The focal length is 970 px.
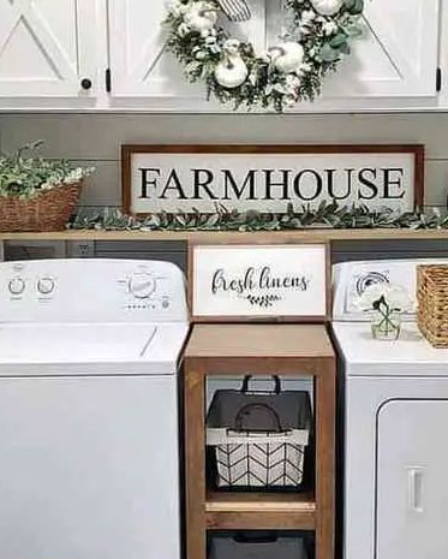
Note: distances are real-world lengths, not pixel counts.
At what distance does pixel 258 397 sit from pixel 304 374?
445mm

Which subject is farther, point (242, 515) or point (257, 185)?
point (257, 185)

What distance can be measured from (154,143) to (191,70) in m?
0.48

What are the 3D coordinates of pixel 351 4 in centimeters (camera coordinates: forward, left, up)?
(261, -34, 73)

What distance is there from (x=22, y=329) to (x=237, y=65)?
0.94 metres

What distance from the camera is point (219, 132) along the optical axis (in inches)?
121

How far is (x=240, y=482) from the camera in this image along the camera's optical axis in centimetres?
251

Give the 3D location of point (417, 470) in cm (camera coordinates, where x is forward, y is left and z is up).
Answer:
(233, -47, -46)

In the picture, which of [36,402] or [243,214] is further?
[243,214]

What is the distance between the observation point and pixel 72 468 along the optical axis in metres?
2.37

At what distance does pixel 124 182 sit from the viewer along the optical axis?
3.08 meters

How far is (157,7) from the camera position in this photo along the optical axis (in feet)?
8.86

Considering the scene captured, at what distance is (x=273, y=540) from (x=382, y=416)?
625 mm

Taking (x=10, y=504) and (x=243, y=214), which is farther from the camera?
(x=243, y=214)

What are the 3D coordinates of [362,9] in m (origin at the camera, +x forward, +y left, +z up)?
(2.63, -0.37, 0.73)

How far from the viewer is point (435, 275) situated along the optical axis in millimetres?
2579

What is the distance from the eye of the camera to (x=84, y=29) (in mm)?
2716

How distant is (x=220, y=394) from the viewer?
2.85 meters

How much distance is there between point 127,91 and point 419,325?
104 cm

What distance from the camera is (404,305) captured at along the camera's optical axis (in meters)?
2.60

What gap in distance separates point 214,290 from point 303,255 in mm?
274
